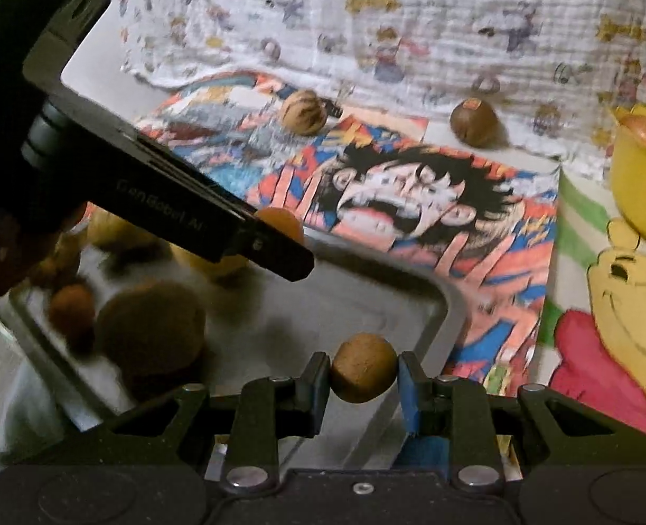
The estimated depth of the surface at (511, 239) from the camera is two hundred eighty millimetres.
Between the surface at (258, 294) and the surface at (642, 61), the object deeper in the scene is the surface at (642, 61).
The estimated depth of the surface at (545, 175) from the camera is three hundred sixty-three millimetres.
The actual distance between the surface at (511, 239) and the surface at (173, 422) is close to two hundred seventy-six millimetres.
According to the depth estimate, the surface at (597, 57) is three hundred twenty-five millimetres from the camera.
